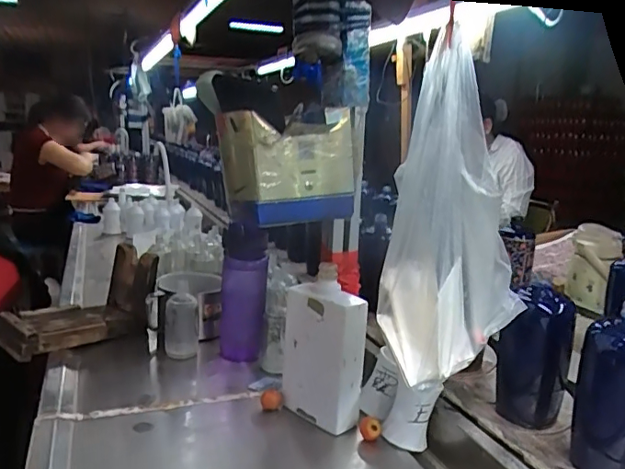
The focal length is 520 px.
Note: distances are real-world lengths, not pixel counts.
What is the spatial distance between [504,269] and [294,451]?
33.1cm

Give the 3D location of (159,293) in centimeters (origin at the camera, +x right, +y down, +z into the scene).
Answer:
(-26.7, 10.3, 90.9)

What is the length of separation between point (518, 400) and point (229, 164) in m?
0.483

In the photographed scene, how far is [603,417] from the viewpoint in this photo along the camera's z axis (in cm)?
57.0

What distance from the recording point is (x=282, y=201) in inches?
25.03

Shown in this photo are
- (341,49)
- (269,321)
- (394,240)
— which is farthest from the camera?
(269,321)

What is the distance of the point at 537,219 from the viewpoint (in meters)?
2.439

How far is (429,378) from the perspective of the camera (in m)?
0.500

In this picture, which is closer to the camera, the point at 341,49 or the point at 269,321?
the point at 341,49

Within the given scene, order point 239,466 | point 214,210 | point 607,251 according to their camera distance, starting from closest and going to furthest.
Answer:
point 239,466 → point 607,251 → point 214,210

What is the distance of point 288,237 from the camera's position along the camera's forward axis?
4.762 feet

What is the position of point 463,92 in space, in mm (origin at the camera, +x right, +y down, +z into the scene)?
(144, -135, 496)

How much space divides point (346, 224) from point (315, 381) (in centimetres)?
21.0

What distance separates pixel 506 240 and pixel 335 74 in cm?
57.5

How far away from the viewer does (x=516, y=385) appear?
66.4 centimetres

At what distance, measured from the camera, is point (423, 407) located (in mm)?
647

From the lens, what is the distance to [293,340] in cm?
69.5

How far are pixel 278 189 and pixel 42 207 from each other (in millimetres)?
2287

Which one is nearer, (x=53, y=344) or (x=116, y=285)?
(x=53, y=344)

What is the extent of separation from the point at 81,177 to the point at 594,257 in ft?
7.475

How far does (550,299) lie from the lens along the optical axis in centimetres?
63.0

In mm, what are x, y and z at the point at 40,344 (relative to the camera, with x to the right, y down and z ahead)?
(-423, 171, 814)
